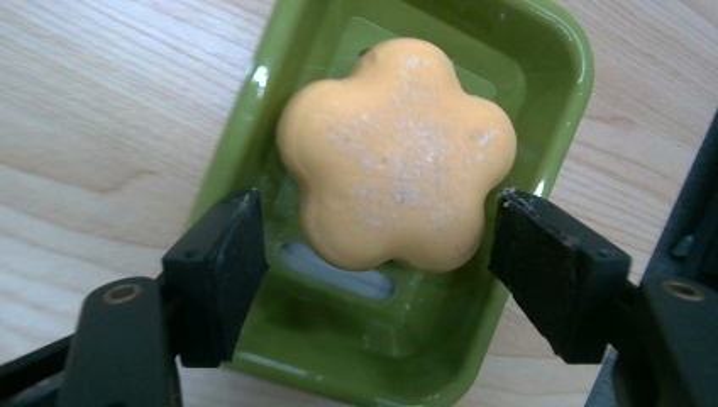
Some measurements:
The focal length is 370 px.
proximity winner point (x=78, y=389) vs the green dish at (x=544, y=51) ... point (x=78, y=389)
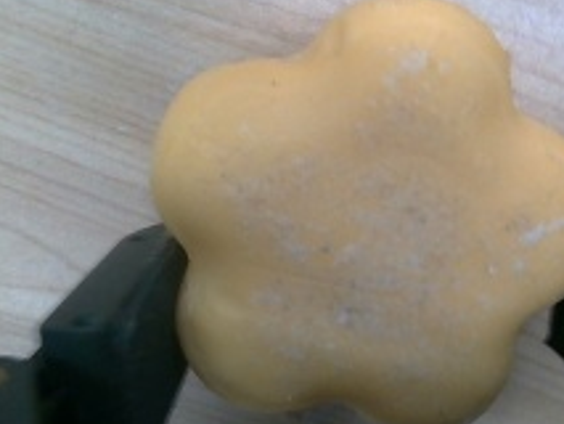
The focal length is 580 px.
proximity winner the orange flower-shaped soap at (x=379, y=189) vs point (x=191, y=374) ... the orange flower-shaped soap at (x=379, y=189)
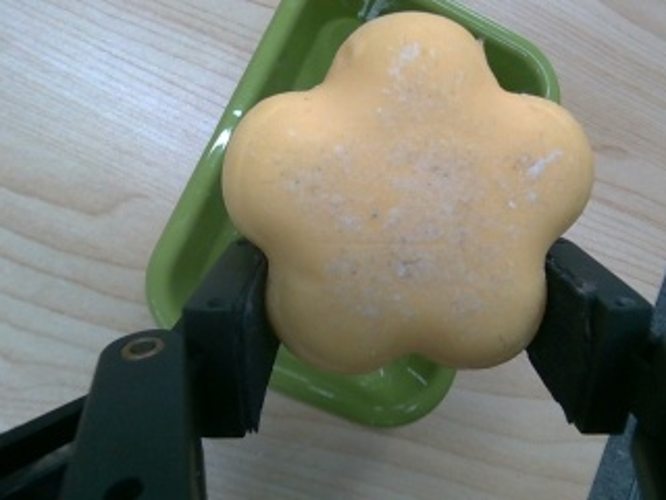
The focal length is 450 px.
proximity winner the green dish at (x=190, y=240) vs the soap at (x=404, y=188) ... the soap
